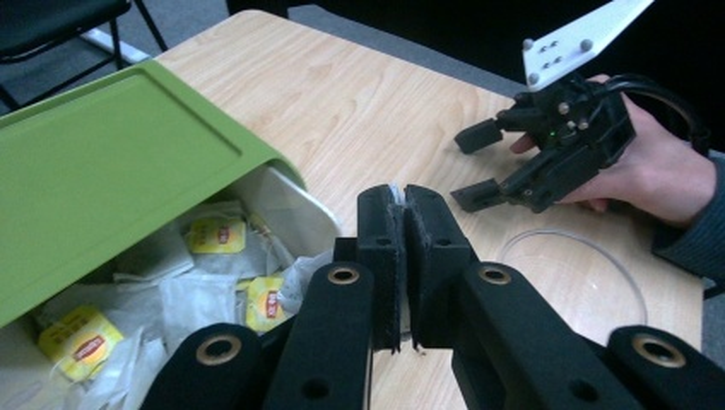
Tell me if point (105, 380) is farther away than the tea bags at pixel (212, 233).
no

From the camera, how far is the box at pixel (282, 200)? (in cm)
19.7 cm

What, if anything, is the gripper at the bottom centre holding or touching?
Possibly something thin and whitish between its fingers; it's unclear.

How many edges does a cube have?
A cube has twelve edges.

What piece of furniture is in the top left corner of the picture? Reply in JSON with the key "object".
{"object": "chair"}

What's the z-distance of point (378, 98) from the camera? (in cm)
41.9 cm

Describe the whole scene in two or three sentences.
A black gripper reaches over a light wood-grain table, with a green-lidded container of tea bags on the left. On the right, a person's hand is at a second black gripper device, near a clear round object on the table. A dark chair stands on the carpet in the background.

Measure the tea bags at pixel (212, 233) to the box at pixel (282, 200), straight line. (in cm)
6.5 cm

